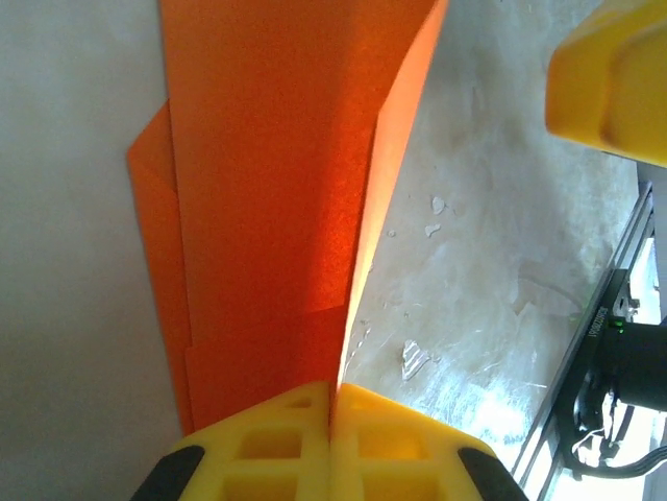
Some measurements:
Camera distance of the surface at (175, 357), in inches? Roughly 3.3 inches from the viewpoint.
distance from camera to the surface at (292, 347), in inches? It's 3.6 inches away.
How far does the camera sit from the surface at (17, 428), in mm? About 65 millimetres.
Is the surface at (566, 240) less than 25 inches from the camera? yes
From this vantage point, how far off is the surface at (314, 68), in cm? About 8.9 centimetres from the camera.
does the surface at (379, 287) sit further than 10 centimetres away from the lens yes
